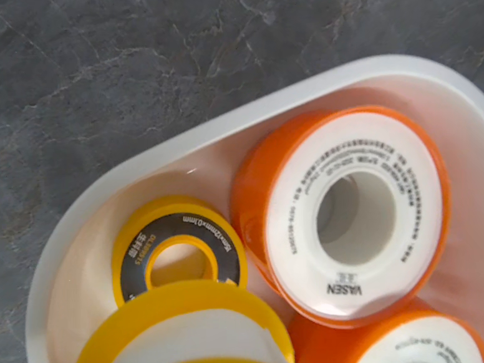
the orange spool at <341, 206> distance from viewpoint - 0.151 metres
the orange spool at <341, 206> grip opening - 0.072 metres
